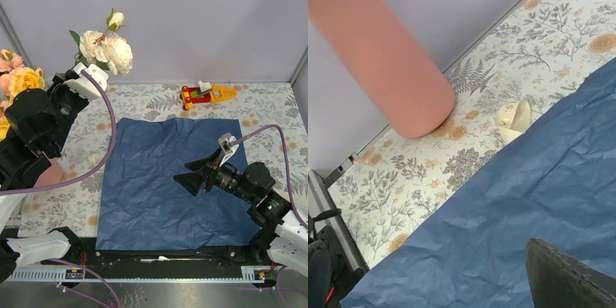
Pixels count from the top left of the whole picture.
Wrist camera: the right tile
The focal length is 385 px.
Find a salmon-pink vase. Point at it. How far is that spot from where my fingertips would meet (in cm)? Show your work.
Where the fingertips would meet: pixel (427, 248), depth ≈ 14.9 cm
Salmon-pink vase: pixel (382, 55), depth ≈ 55.1 cm
Ahead = object depth - fingertip depth = 55.1 - 14.9 = 40.2 cm
Right of the fingertips ≈ -6.6 cm
Down from the fingertips ≈ -22.8 cm
Distance = √(ahead² + right² + down²) = √(40.2² + (-6.6)² + (-22.8)²) = 46.7 cm
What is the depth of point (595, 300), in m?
0.088
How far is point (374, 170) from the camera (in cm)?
67.6
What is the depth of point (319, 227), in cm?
65.0
